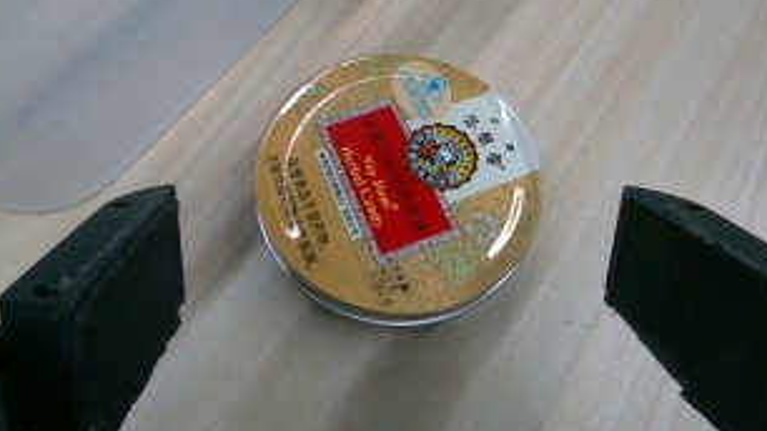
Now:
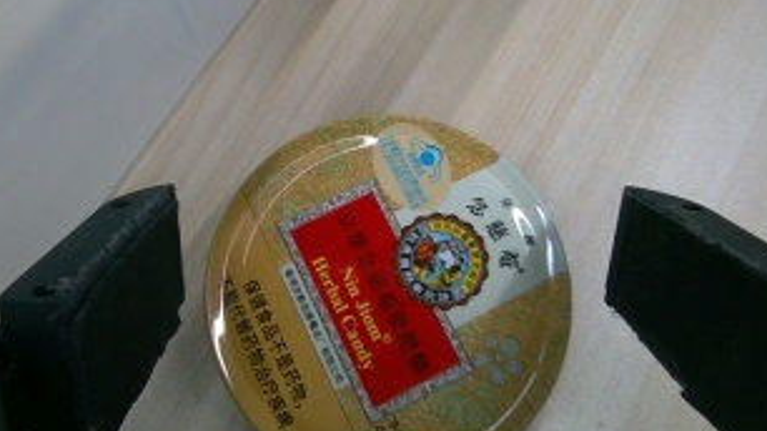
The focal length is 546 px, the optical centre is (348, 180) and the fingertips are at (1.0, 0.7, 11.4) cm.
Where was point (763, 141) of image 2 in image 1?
[709, 118]
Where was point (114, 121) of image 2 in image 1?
[187, 66]
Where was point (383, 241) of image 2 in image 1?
[396, 139]
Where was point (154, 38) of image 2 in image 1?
[227, 10]
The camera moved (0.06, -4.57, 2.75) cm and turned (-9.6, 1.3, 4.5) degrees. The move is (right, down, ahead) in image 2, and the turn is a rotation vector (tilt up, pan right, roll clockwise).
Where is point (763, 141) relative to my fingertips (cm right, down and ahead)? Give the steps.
Match in image 1: (709, 118)
Lens distortion: small
With the camera's turn undone = (709, 118) rotated by (9.6, -1.3, -4.5) degrees = (695, -4)
Shift in y = -4 - 141 = -145 px
Pixels from centre = -4 - 180 = -184 px
Depth = (focal length × move down - pixels from centre × move ahead) / shift = (546 × (-4.57) - (-184) × 2.75) / (-145) = (-2495.22 - (-506)) / (-145) = -1989.22 / (-145) = 13.7 cm
Right of the camera = (x - centre x) × depth / focal length = (763 - 348) × 13.7 / 546 = 10.4 cm
Down from the camera = (y - centre y) × depth / focal length = (141 - 180) × 13.7 / 546 = -1.0 cm
From the fingertips = (right, down, depth) - fingertips = (10.4, -1.0, 13.7) - (1.0, 0.7, 11.4) = (9.4, -1.7, 2.3) cm
If I closed now, would that point be between the fingertips? no
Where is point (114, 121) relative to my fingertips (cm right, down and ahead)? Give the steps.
Match in image 1: (187, 66)
Lens distortion: small
With the camera's turn undone = (187, 66) rotated by (9.6, -1.3, -4.5) degrees = (152, -20)
Shift in y = -20 - 121 = -141 px
Pixels from centre = -20 - 180 = -200 px
Depth = (focal length × move down - pixels from centre × move ahead) / shift = (546 × (-4.57) - (-200) × 2.75) / (-141) = (-2495.22 - (-550)) / (-141) = -1945.22 / (-141) = 13.8 cm
Right of the camera = (x - centre x) × depth / focal length = (114 - 348) × 13.8 / 546 = -5.9 cm
Down from the camera = (y - centre y) × depth / focal length = (121 - 180) × 13.8 / 546 = -1.5 cm
From the fingertips = (right, down, depth) - fingertips = (-5.9, -1.5, 13.8) - (1.0, 0.7, 11.4) = (-6.9, -2.2, 2.4) cm
If I closed now, would that point be between the fingertips? no
